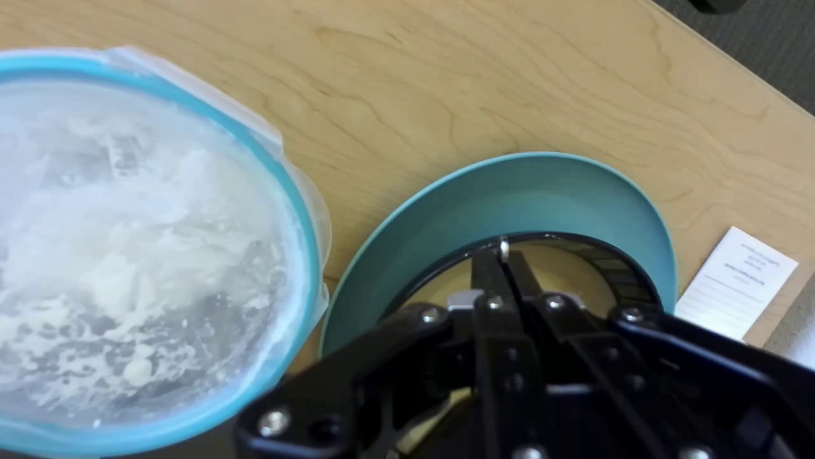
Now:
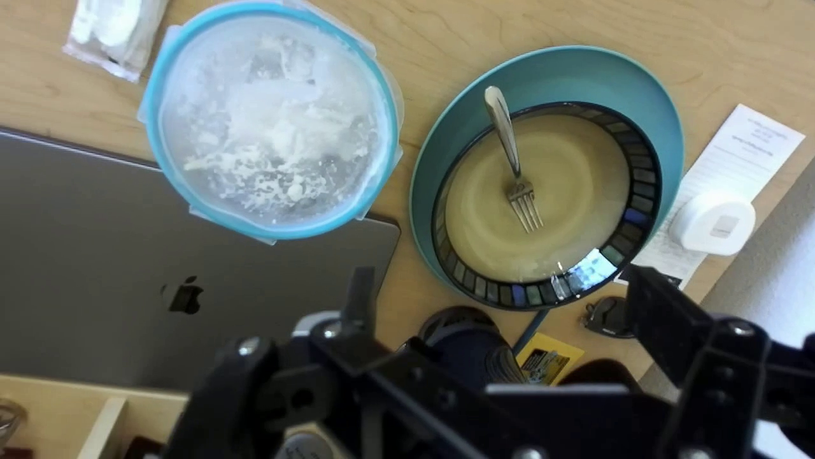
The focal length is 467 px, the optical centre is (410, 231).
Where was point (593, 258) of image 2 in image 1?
hidden
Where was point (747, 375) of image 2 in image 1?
on the gripper
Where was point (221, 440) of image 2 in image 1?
on the gripper
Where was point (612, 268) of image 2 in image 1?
hidden
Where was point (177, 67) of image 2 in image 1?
out of view
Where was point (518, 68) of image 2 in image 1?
[477, 179]
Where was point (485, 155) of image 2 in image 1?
[431, 292]
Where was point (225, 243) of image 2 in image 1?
hidden
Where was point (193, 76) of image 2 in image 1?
out of view
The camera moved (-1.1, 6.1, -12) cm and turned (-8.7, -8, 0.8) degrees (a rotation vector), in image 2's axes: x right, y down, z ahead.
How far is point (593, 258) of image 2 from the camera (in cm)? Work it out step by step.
In image 1: hidden, so can't triangulate
Depth ≈ 45.2 cm
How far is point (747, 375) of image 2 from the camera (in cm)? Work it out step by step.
In image 1: it moves with the camera, so can't triangulate
Depth ≈ 9.1 cm
